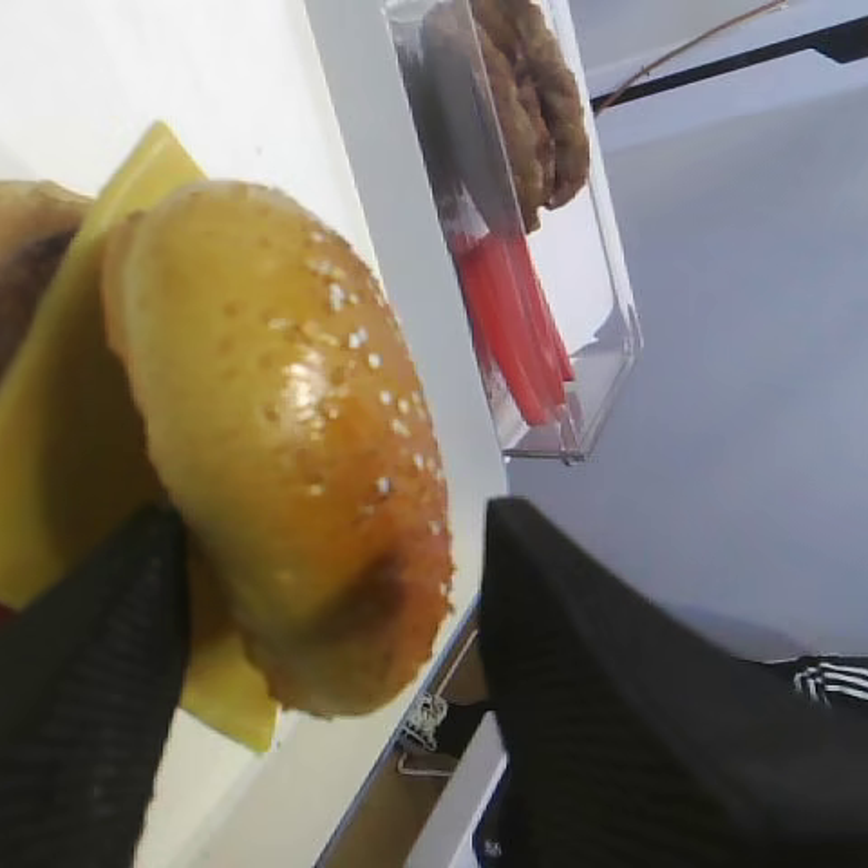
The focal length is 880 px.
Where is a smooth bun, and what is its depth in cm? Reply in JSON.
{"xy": [279, 393], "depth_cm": 10.7}
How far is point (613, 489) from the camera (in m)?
1.705
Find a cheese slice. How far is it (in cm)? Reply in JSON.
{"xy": [55, 471], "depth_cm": 13.4}
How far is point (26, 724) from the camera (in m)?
0.066
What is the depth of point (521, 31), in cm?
32.3
